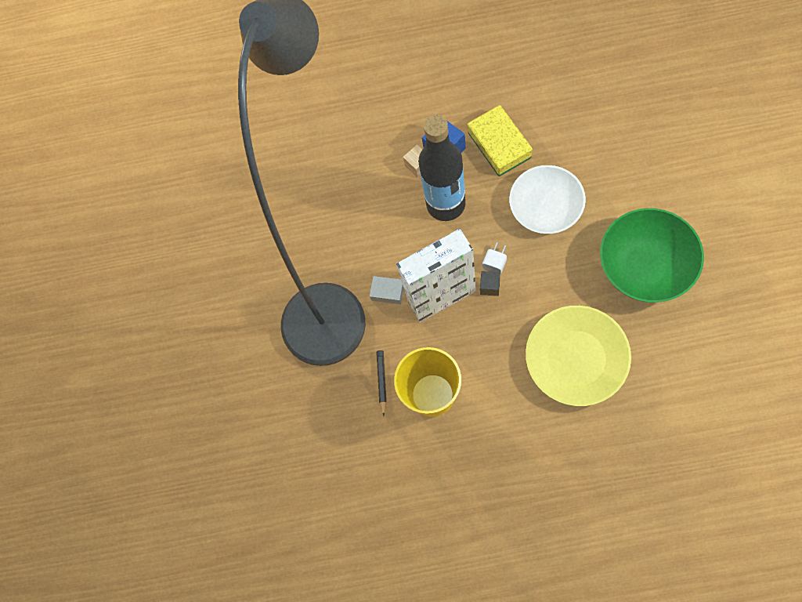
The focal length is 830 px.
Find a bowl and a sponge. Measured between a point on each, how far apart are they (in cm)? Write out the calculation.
Bowl: at (652, 255), depth ~ 119.4 cm
Sponge: at (500, 140), depth ~ 124.8 cm
Gap in the image plane ~ 27.6 cm
Depth gap = 124.8 - 119.4 = 5.4 cm
Distance = sqrt(gap in the image plane**2 + depth gap**2) = sqrt(27.6**2 + 5.4**2) = 28.1 cm
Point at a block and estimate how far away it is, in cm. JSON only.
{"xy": [489, 283], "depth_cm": 118.2}
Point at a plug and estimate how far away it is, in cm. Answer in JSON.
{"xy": [494, 260], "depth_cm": 119.5}
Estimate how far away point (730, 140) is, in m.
1.24
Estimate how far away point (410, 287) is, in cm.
105.6
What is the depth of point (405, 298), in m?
1.22
